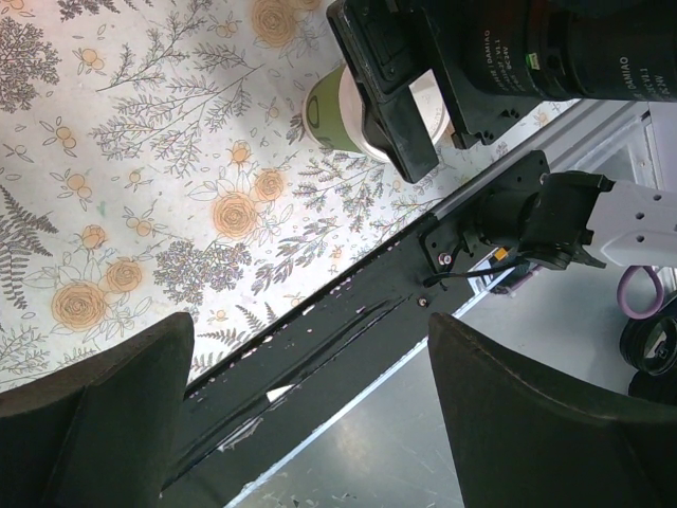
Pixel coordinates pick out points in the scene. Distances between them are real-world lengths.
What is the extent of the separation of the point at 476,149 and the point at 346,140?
225 mm

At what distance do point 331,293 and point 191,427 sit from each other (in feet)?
0.603

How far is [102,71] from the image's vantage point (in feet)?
1.112

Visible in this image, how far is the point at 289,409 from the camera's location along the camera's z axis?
1.504 feet

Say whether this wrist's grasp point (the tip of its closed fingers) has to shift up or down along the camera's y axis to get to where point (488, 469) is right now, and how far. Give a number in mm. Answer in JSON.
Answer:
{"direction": "down", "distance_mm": 27}

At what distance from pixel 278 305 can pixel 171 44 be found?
9.58 inches

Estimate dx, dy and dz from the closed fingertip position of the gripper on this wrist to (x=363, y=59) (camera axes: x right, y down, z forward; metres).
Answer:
(0.020, -0.110, 0.062)

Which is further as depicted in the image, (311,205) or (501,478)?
(311,205)

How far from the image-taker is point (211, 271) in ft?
1.322

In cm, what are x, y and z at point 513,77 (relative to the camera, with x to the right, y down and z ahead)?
(7.5, -7.6, 19.8)

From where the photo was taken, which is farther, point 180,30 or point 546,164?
point 546,164

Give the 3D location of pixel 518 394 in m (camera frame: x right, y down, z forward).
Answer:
(0.033, 0.026, 0.084)

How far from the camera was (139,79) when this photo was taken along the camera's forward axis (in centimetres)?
35.2

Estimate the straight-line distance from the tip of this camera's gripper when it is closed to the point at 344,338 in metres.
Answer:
0.337

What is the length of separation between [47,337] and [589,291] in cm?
66.2

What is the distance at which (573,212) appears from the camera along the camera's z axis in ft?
1.329

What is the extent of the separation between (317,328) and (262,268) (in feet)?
0.288

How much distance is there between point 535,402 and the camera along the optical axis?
0.079 meters

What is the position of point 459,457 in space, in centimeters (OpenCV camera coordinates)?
(3.2, 5.3, 11.9)

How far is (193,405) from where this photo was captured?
0.413 meters

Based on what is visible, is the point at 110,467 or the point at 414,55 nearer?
the point at 110,467

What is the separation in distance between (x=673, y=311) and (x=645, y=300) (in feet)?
0.231

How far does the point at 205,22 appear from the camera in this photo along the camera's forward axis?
368 millimetres

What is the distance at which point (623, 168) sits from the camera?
646mm

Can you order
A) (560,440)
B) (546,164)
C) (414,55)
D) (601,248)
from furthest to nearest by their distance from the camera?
(546,164) → (601,248) → (414,55) → (560,440)

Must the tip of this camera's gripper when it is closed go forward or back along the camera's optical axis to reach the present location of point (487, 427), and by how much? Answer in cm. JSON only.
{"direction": "back", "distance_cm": 4.9}

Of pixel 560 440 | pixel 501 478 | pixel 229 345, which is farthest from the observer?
pixel 229 345
